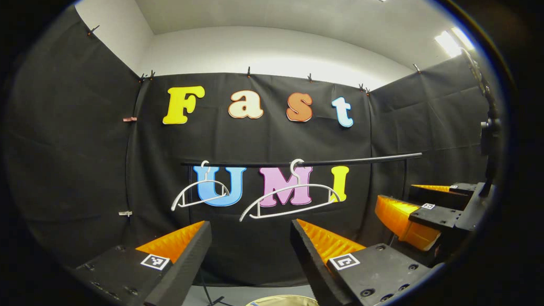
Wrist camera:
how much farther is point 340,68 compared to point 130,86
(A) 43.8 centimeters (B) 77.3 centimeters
B
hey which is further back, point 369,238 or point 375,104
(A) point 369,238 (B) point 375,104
B
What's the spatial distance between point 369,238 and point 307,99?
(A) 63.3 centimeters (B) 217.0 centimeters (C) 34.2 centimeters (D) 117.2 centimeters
D
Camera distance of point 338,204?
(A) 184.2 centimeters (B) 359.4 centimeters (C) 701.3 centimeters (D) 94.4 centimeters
D
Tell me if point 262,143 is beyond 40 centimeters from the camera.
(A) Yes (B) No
A
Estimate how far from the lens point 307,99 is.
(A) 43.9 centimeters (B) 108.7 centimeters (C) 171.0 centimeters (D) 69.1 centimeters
B
